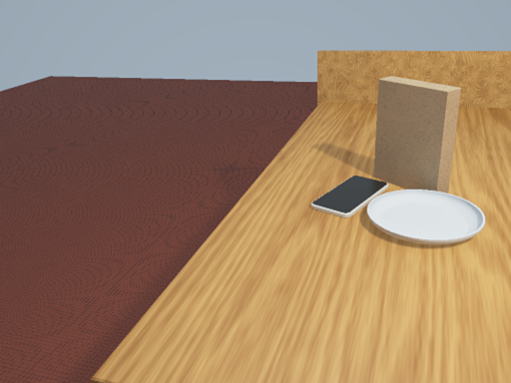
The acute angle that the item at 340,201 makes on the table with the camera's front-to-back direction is 40°.
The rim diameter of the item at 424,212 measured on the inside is 161 millimetres.
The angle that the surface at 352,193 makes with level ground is 0°.
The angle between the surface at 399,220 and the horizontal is 0°.
